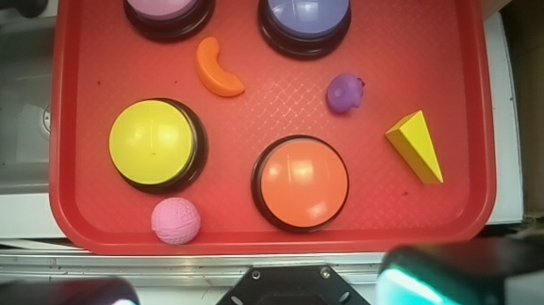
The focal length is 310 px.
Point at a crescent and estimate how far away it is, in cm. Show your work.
Position in the image: (218, 68)
Edges: (199, 43), (230, 97)
Apparent size = √((230 - 199)² + (97 - 43)²) = 62 px
Physical size ≈ 5.5 cm
Depth = focal length · physical size / apparent size = 310 · 5.5 / 62 = 27.5 cm
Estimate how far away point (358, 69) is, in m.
0.29
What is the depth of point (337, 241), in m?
0.27
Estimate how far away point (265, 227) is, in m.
0.28
